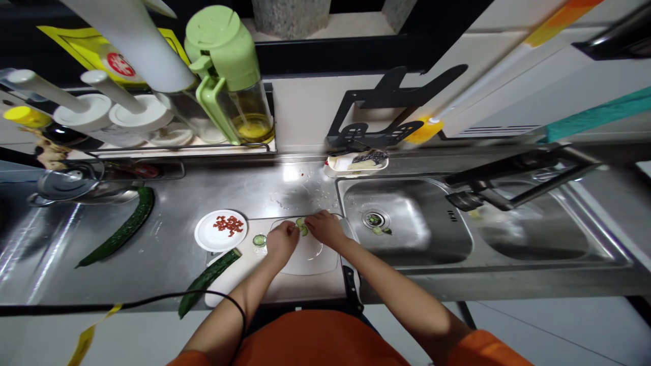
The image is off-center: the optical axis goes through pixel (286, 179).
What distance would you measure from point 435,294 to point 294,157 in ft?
2.049

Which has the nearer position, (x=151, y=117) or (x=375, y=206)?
(x=151, y=117)

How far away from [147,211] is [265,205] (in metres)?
0.368

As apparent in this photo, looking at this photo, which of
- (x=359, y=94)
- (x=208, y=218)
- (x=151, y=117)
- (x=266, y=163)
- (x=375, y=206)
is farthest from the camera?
(x=375, y=206)

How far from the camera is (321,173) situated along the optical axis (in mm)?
562

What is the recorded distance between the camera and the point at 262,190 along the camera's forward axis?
53.7 centimetres

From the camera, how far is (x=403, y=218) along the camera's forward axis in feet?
2.173

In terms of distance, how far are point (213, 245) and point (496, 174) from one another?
2.678 ft

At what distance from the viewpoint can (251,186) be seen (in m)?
0.546

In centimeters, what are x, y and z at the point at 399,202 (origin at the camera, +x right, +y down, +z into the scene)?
(47.6, 12.8, 67.8)

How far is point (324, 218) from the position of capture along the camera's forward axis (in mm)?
404

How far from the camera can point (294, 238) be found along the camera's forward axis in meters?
0.407

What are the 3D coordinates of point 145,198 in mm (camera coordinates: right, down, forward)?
(-450, 77, 516)

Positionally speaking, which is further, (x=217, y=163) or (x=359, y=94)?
(x=217, y=163)

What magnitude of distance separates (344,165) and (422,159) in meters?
0.304

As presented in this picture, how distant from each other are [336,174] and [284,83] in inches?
14.27

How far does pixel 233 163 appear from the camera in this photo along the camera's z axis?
580 mm

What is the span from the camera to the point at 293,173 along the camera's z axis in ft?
1.835

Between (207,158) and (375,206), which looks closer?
(207,158)

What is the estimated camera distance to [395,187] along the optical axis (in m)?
0.674

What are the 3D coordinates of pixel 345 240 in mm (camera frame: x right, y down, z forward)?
(133, 179, 359)

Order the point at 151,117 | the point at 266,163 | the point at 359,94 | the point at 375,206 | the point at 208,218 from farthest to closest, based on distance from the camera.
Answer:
the point at 375,206 > the point at 266,163 > the point at 208,218 > the point at 359,94 > the point at 151,117

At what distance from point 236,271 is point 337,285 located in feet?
0.907
